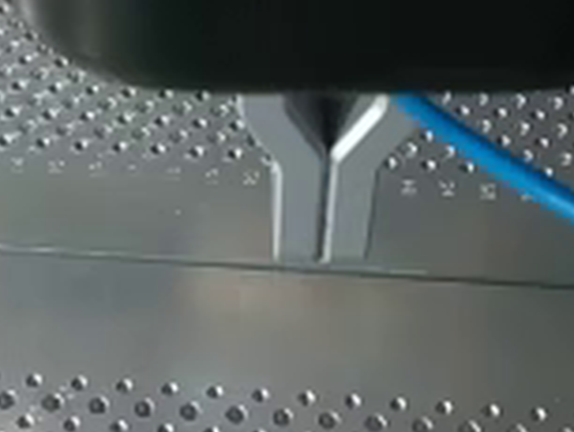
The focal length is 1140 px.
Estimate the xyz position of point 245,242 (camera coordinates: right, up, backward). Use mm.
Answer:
(-20, -13, -551)

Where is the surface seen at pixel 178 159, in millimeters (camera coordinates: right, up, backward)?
(-56, 29, -582)

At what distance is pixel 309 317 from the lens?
52.7cm

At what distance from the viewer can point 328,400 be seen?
50.1 centimetres

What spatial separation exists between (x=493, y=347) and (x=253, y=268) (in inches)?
4.58

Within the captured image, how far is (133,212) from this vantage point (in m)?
0.559

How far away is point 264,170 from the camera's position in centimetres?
58.1

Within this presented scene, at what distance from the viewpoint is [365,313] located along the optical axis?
20.88 inches

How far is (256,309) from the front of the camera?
52.8 cm

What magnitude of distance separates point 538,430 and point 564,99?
8.02 inches

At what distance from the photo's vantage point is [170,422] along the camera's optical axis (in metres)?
0.489

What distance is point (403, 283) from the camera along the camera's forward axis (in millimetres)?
542

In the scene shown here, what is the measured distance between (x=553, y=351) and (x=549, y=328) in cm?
1.2

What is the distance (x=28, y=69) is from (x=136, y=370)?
20.0cm

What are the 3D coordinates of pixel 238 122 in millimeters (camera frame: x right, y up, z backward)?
(-26, 50, -601)

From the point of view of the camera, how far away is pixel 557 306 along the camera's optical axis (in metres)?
0.538
